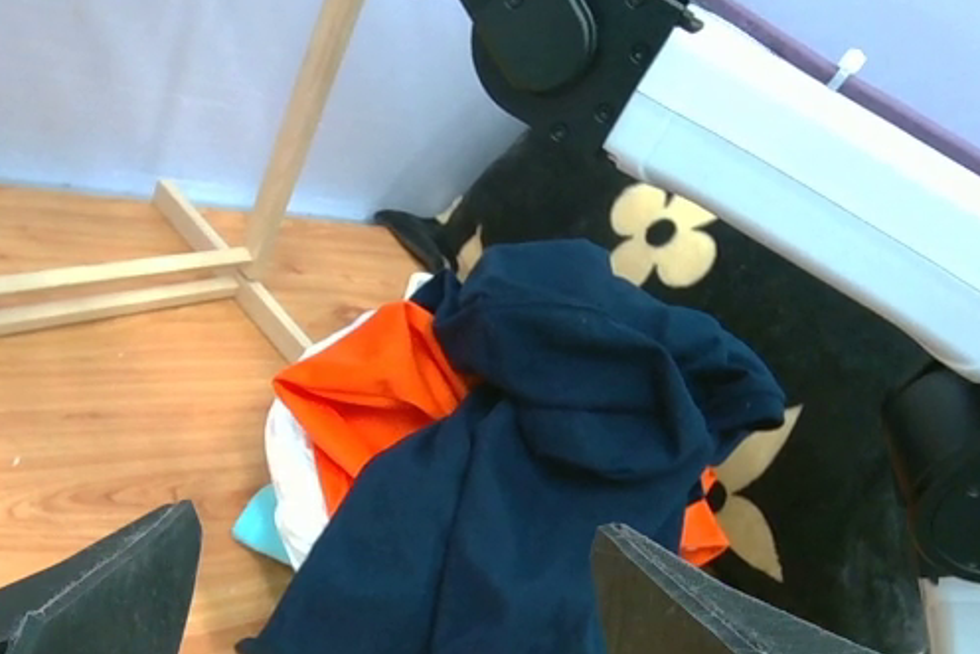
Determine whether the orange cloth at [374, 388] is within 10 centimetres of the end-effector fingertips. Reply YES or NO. NO
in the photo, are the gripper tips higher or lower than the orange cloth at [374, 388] lower
